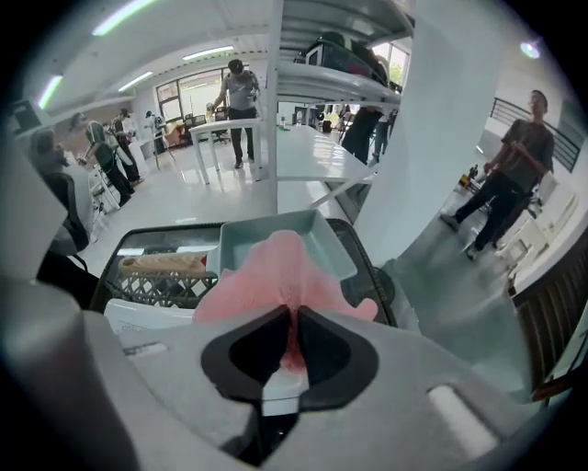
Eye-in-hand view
[request] For this image, determine the depth of the tray at (x=240, y=248). Measure in cm. Just the number.
[reply] 25.7
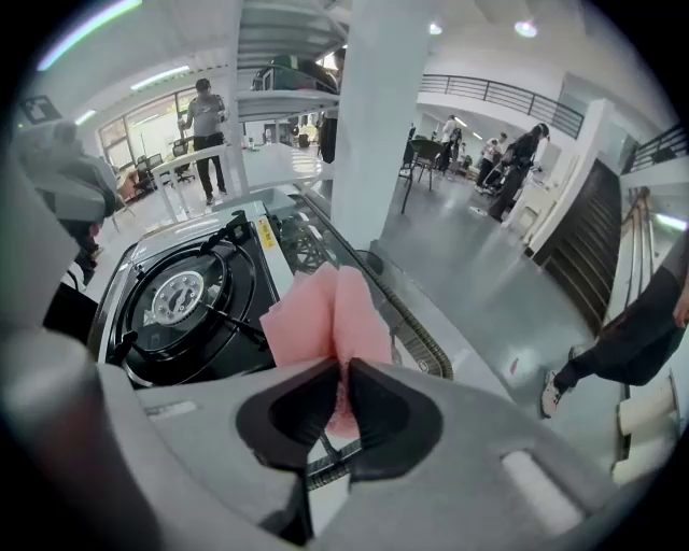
[request] For this image, determine the depth of pixel (x=237, y=142). Measure in cm. Just the number.
[reply] 45.9
